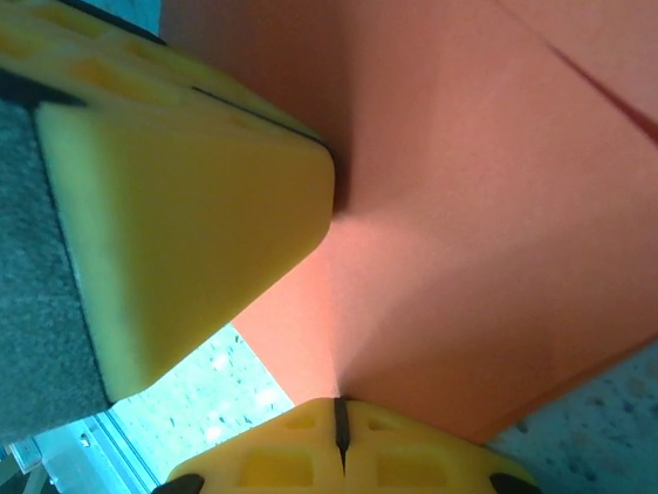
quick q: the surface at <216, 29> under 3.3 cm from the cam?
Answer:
no
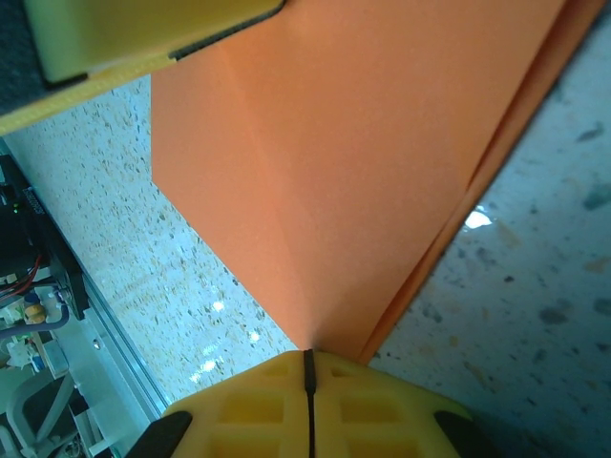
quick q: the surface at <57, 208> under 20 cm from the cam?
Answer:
no
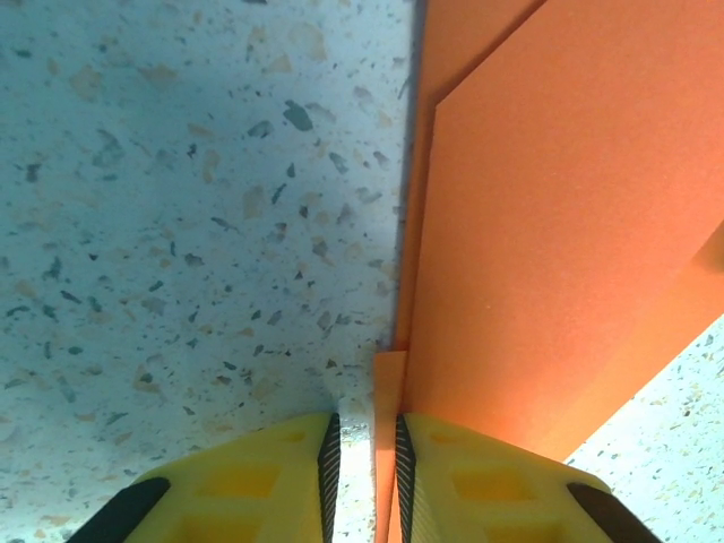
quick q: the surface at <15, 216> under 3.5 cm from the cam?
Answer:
no
